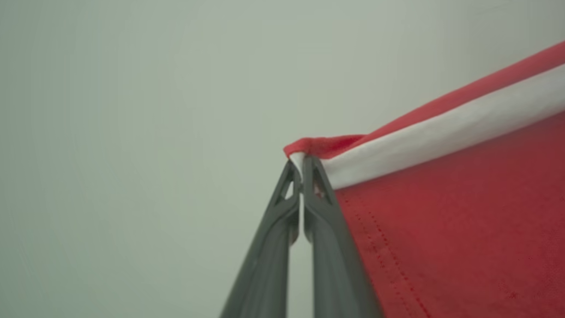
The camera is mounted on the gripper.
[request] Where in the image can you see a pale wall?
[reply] (112, 87)
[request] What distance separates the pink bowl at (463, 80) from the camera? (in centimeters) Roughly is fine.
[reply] no pink bowl in view
